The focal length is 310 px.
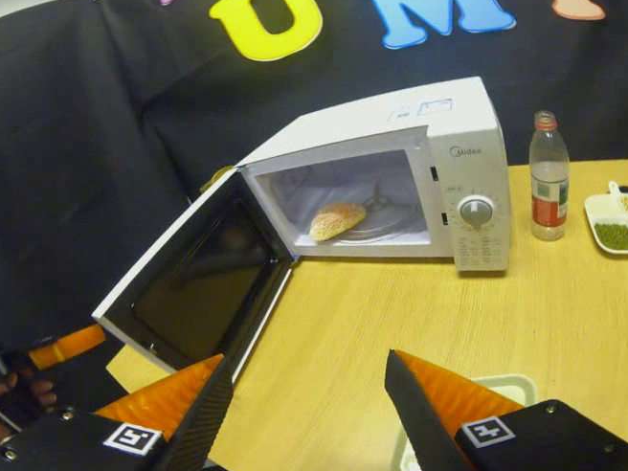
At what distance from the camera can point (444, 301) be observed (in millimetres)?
409

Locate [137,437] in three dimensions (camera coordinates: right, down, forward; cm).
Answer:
(-5.2, 6.8, 6.1)

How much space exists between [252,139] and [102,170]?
1.780ft

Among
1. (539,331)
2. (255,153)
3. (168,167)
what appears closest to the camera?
(539,331)

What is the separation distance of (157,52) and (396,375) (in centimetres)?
113.8

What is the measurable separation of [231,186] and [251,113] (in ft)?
1.595

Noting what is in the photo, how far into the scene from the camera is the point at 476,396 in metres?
0.093

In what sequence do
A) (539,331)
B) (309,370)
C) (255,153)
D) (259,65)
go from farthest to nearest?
(259,65) → (255,153) → (309,370) → (539,331)

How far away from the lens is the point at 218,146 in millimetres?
952

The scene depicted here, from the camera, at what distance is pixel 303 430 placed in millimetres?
315

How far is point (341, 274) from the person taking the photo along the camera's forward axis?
1.784ft

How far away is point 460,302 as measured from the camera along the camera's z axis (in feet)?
1.291

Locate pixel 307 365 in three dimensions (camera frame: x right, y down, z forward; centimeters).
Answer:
(-0.8, 21.1, 40.5)

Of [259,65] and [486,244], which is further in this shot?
[259,65]

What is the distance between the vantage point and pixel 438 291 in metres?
0.426

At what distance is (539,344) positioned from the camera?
0.281m

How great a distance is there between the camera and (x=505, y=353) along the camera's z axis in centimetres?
29.6

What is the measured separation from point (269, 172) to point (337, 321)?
30.4 centimetres

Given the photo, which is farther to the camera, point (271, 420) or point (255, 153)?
point (255, 153)

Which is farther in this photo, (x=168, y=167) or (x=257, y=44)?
(x=168, y=167)

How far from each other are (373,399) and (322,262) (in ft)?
1.064

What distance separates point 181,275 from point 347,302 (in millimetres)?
262

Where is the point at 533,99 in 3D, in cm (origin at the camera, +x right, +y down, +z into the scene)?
(53.6, -37.1, 53.2)
